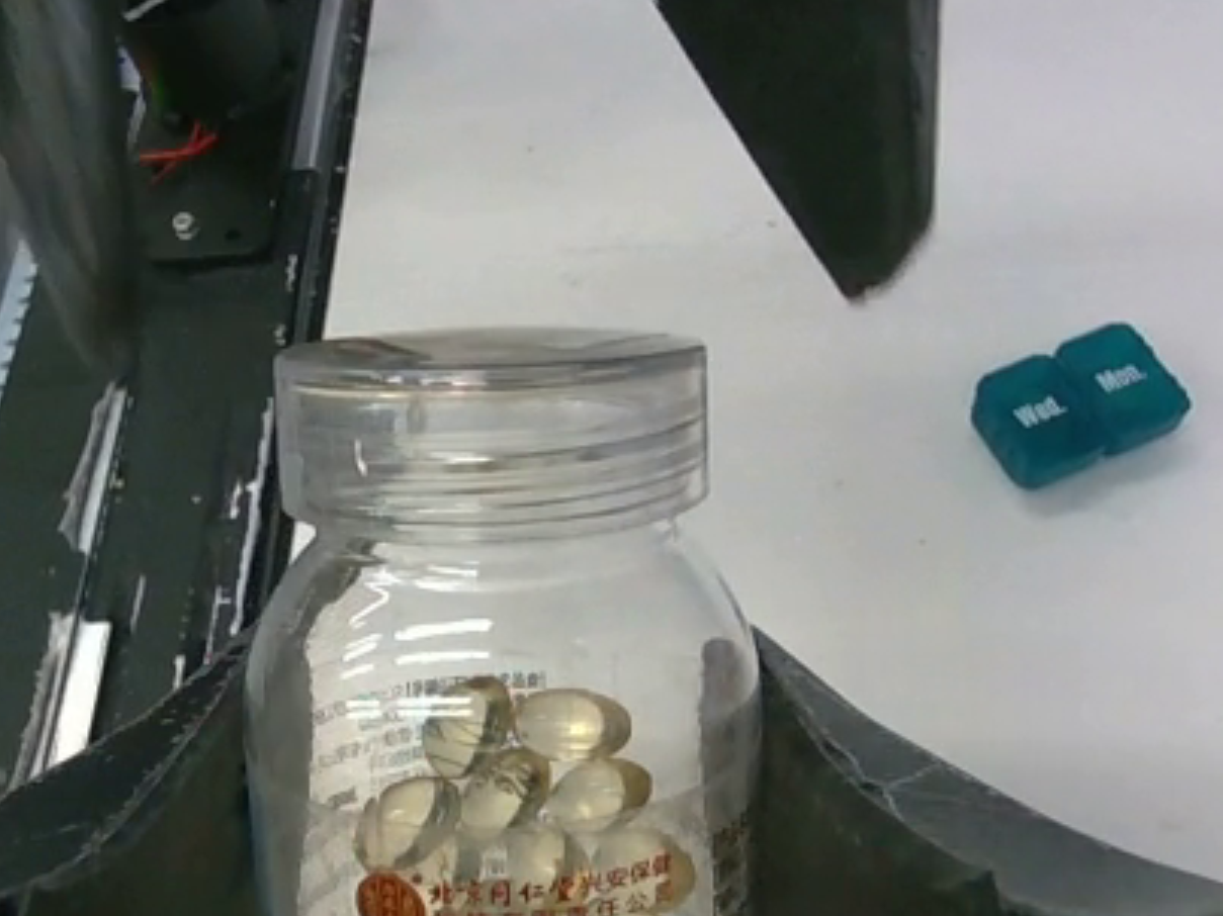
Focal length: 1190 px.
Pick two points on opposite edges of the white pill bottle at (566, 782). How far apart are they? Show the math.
Physical size ≈ 4.6 cm
Edges: (250, 782), (754, 782)
Apparent size = 754 - 250 = 504 px
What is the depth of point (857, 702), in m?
0.366
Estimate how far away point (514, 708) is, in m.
0.094
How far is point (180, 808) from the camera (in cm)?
9.2
